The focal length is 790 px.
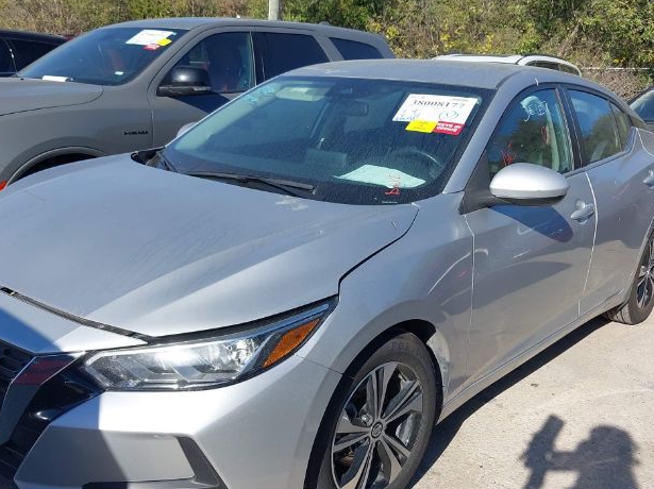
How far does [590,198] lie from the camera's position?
4.12 metres

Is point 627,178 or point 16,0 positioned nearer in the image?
point 627,178

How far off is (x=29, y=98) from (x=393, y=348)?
336 cm

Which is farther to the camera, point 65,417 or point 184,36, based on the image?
point 184,36

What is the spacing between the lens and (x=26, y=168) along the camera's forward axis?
4817 millimetres

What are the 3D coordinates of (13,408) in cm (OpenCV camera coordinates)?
(-93, 49, 228)

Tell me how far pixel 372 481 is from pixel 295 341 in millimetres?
838

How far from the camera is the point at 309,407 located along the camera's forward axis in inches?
95.4

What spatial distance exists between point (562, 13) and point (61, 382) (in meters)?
17.9

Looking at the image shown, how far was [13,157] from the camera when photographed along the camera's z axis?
186 inches

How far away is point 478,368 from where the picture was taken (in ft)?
11.1

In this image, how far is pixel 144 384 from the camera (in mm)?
2240

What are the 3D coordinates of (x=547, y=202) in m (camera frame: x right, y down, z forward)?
(0.90, -0.17, 3.31)

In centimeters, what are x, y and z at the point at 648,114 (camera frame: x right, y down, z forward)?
(390, -158, 991)

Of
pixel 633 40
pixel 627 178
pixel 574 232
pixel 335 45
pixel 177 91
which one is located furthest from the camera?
pixel 633 40

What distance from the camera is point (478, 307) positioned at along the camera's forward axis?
3.23 meters

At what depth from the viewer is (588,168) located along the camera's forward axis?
4247 millimetres

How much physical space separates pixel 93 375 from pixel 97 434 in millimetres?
167

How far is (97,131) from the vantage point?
5220mm

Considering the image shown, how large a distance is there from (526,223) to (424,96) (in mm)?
747

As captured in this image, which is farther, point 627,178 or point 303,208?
point 627,178

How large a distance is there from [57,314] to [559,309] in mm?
2580

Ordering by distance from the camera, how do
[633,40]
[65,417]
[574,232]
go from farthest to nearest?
[633,40]
[574,232]
[65,417]
